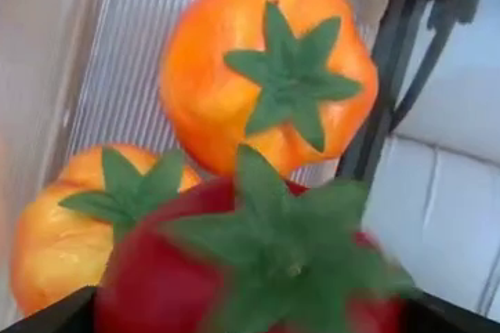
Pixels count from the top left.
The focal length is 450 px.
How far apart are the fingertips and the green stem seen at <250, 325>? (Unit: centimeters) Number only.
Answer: 3.7
